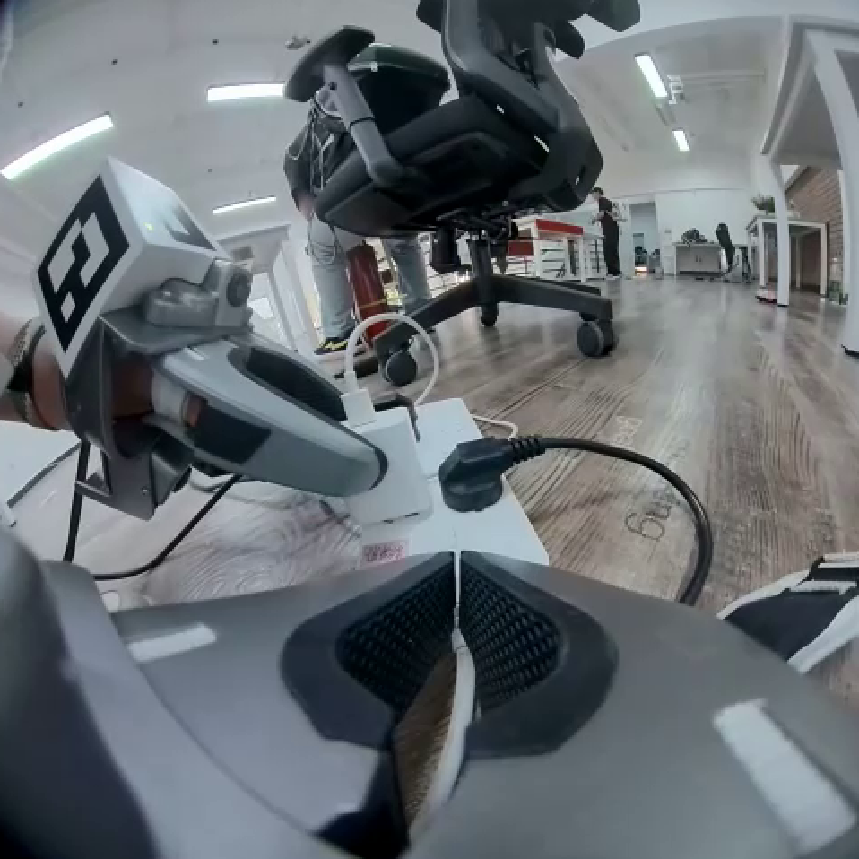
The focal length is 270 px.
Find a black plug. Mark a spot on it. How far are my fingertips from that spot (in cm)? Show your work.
Where the fingertips would meet: pixel (445, 547), depth ≈ 10.7 cm
Black plug: pixel (472, 470), depth ≈ 13.8 cm
Ahead = object depth - fingertip depth = 13.8 - 10.7 = 3.1 cm
Right of the fingertips ≈ 1.3 cm
Down from the fingertips ≈ -2.7 cm
Distance = √(ahead² + right² + down²) = √(3.1² + 1.3² + (-2.7)²) = 4.3 cm
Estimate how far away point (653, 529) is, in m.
0.134
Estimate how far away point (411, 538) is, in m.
0.132
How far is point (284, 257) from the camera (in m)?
1.256
